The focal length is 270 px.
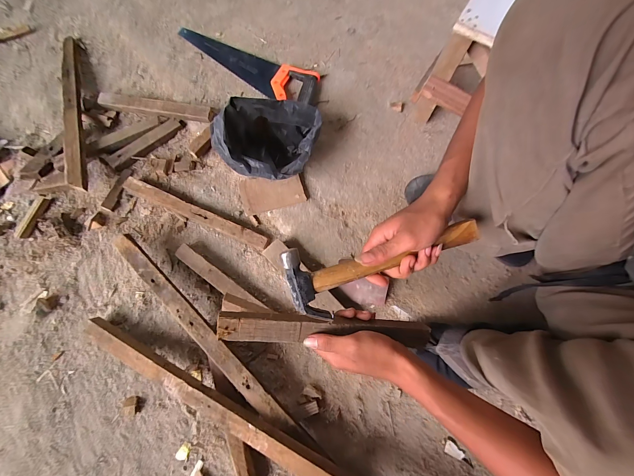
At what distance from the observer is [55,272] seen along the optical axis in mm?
534

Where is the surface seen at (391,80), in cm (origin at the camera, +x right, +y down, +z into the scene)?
(19.2, -40.0, 68.7)

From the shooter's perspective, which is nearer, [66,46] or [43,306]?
[43,306]

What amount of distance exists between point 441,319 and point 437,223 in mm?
278

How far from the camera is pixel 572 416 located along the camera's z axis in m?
0.169

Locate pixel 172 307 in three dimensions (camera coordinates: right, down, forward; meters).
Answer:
(-0.250, 0.121, 0.473)

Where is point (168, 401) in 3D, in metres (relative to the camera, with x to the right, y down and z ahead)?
(-0.258, 0.285, 0.474)

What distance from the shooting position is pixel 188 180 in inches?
23.36

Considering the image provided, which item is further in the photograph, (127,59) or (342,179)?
(127,59)

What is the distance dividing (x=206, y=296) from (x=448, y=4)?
1.018m

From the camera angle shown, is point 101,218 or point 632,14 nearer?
point 632,14

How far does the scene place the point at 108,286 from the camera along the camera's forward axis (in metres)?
0.529

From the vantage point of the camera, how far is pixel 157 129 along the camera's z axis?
0.608 metres

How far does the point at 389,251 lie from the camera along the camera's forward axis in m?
0.314

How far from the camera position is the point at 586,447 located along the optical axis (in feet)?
0.480

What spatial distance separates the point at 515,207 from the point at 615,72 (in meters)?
0.174

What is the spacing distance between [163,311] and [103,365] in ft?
0.420

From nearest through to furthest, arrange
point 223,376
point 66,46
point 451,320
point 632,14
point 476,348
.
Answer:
point 632,14 < point 476,348 < point 223,376 < point 451,320 < point 66,46

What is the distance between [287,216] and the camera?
22.12 inches

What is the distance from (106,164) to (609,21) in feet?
2.463

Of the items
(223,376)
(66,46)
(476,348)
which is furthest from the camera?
(66,46)

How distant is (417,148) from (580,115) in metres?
0.459

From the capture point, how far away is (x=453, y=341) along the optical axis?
442mm
